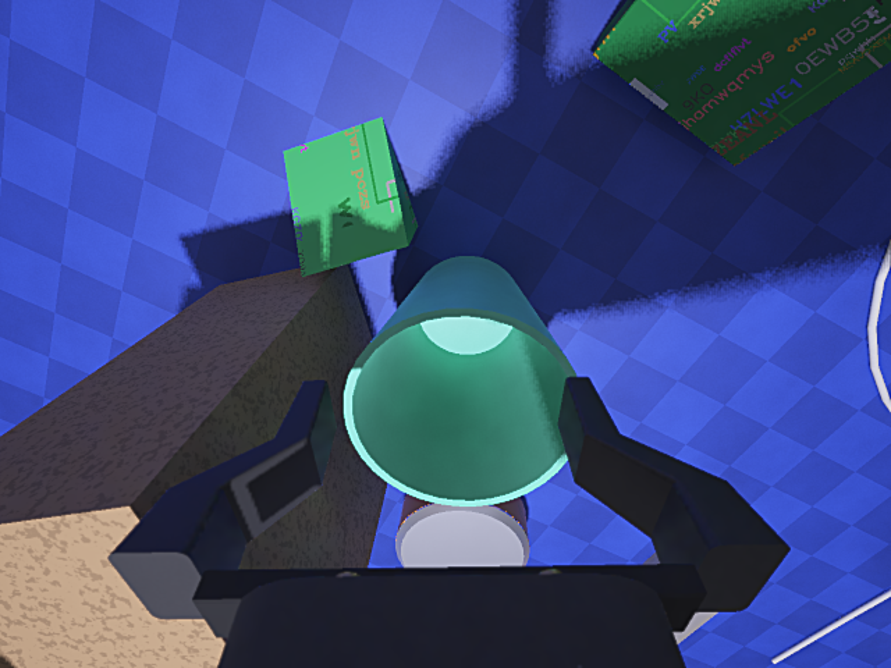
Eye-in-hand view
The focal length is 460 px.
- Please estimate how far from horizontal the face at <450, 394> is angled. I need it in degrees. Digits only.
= 83
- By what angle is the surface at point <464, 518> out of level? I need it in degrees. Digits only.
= 1
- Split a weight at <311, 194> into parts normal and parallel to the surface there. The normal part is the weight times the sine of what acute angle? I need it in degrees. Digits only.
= 54
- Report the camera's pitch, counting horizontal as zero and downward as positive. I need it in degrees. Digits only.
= 64
